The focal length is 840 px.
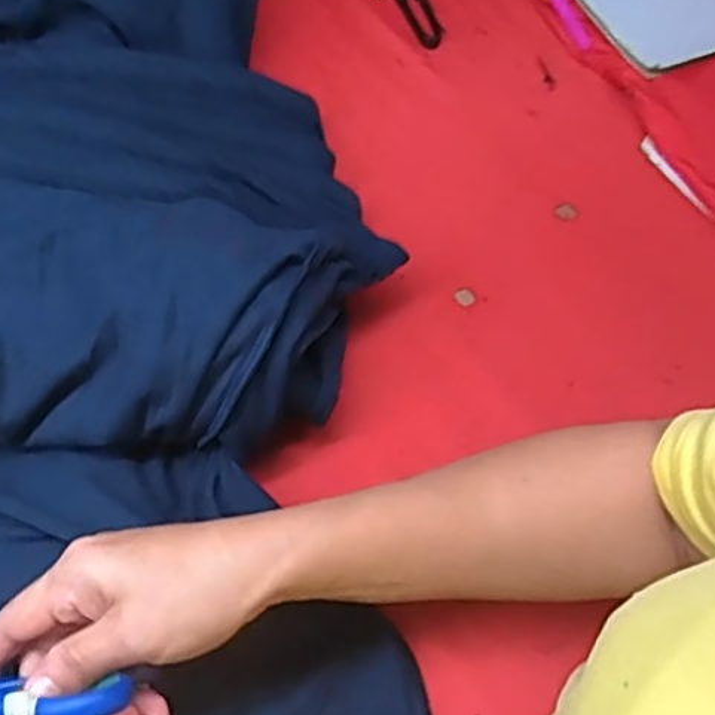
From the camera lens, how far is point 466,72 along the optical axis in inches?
24.67

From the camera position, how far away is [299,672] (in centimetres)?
42.6

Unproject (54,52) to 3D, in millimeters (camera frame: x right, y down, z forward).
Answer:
(-179, -180, 479)

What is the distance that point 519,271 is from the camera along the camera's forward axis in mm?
557

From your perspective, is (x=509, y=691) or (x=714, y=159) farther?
(x=714, y=159)

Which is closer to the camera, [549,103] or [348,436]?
[348,436]

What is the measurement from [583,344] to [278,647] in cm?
26.5

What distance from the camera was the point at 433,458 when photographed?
1.650 feet

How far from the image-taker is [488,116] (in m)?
0.616

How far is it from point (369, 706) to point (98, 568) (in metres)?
0.169

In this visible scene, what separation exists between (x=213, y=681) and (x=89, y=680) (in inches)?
3.11

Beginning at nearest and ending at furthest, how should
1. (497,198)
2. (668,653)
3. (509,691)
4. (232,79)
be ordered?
(668,653)
(509,691)
(232,79)
(497,198)

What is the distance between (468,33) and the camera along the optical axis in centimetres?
64.3

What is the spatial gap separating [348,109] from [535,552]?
34.7cm

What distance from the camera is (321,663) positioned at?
0.432 m

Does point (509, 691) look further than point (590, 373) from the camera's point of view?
No

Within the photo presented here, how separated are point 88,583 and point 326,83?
1.316ft

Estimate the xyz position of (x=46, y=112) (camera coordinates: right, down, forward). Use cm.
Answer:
(-17.4, -13.8, 45.6)

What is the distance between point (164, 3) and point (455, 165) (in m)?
0.223

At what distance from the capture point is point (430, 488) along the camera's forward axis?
1.295 feet

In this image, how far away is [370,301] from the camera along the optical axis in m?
0.528

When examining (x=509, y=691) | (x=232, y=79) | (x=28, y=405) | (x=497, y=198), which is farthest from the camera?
(x=497, y=198)

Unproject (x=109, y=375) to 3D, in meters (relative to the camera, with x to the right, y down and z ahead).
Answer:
(-0.121, 0.009, 0.404)
